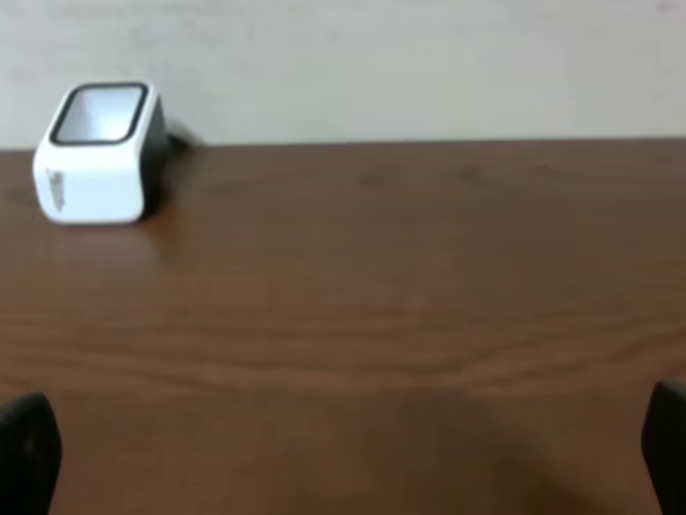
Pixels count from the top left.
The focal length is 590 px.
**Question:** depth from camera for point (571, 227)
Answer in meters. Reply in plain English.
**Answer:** The camera is 0.448 metres from point (571, 227).

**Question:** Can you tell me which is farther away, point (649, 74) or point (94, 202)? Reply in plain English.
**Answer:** The farther one is point (649, 74).

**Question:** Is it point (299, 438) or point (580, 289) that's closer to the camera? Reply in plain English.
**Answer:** It's point (299, 438).

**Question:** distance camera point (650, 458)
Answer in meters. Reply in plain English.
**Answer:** Point (650, 458) sits about 0.096 metres away.

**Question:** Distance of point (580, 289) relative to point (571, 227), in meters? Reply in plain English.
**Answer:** My estimate is 0.078 metres.

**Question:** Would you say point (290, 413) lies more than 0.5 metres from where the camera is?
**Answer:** no

